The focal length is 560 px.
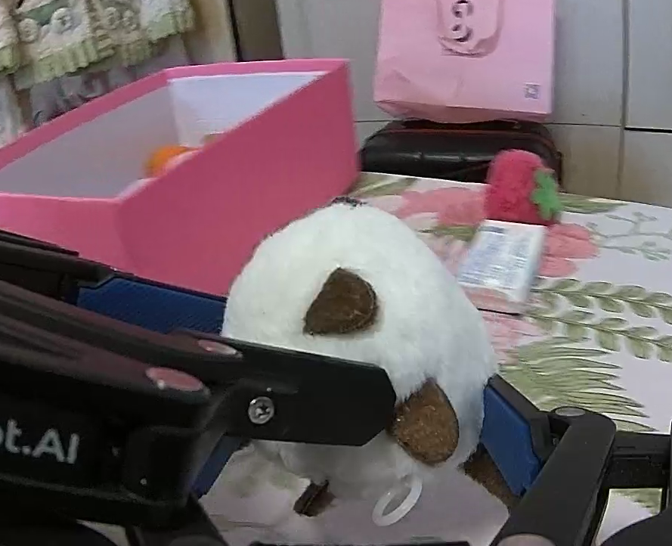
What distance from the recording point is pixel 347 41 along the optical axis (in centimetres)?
108.0

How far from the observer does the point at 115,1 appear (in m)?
1.057

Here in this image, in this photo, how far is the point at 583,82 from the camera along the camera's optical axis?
971 mm

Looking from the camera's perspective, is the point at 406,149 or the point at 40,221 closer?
the point at 40,221

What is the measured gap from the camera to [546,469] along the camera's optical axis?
2.90 inches

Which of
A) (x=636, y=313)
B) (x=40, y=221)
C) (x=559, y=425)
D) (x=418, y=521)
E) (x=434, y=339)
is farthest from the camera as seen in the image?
(x=636, y=313)

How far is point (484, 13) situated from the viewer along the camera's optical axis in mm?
878

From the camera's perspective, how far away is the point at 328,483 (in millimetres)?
128

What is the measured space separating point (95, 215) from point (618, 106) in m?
1.023

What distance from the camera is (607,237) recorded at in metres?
0.373

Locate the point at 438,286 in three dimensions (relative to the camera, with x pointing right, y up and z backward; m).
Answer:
(0.024, -0.003, -0.129)

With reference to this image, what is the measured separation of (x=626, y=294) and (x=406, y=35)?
0.761 meters

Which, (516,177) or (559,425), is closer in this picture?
(559,425)

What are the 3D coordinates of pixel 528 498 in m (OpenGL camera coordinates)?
(0.025, -0.029, -0.066)

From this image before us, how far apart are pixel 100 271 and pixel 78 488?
97mm

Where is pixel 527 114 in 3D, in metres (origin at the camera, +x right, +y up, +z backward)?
(0.320, 0.266, -0.885)

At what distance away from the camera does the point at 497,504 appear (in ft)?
0.690

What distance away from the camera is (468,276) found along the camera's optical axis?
32.0 cm

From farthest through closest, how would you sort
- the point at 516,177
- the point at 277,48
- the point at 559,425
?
1. the point at 277,48
2. the point at 516,177
3. the point at 559,425

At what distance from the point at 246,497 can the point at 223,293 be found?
0.411ft

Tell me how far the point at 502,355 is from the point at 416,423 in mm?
186

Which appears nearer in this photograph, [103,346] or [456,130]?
[103,346]

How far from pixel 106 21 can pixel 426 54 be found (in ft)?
2.218
